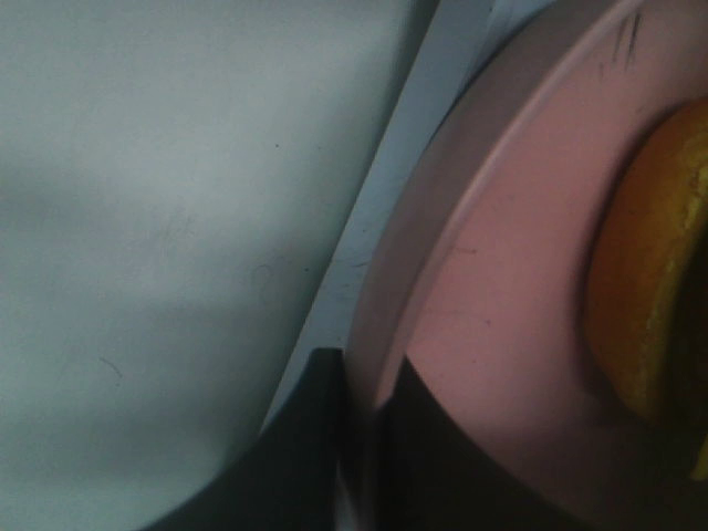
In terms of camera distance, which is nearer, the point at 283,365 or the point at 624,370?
the point at 624,370

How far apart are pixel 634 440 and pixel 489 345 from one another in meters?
0.056

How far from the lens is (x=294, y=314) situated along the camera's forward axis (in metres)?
0.229

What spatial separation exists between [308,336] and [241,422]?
5.7 centimetres

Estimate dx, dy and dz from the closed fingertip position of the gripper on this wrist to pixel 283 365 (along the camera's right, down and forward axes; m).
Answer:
(-0.030, 0.020, 0.113)

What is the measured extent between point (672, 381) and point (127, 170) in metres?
0.161

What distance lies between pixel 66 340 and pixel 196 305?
4.3 cm

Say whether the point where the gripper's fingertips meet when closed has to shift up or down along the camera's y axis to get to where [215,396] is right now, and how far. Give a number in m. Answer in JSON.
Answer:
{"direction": "down", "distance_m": 0.029}

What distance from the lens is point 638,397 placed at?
125 mm

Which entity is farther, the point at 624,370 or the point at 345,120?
the point at 345,120

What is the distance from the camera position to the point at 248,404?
0.228 meters

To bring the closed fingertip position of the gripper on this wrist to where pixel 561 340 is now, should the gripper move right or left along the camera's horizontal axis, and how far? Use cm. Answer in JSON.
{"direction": "right", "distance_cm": 4.9}

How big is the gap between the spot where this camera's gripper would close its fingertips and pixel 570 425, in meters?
0.057

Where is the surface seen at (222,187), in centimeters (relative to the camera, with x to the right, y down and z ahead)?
(-4.7, -2.0, 19.6)

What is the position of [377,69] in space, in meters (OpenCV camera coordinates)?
(0.009, -0.069, 0.219)

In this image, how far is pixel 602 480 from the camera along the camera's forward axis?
145mm

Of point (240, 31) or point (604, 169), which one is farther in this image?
point (240, 31)

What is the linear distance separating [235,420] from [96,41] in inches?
5.84

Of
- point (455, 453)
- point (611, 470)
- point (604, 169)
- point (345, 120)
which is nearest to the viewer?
point (455, 453)

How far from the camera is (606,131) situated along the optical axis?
116mm

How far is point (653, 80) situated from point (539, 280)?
1.85 inches

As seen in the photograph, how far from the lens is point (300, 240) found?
22.0 cm

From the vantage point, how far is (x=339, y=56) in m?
0.207

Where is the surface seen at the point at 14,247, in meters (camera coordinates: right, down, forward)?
(-0.100, 0.001, 0.165)

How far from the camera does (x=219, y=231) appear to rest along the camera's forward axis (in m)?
0.200

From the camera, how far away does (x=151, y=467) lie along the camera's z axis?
0.211 metres

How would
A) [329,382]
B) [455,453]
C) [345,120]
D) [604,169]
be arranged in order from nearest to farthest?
[455,453], [329,382], [604,169], [345,120]
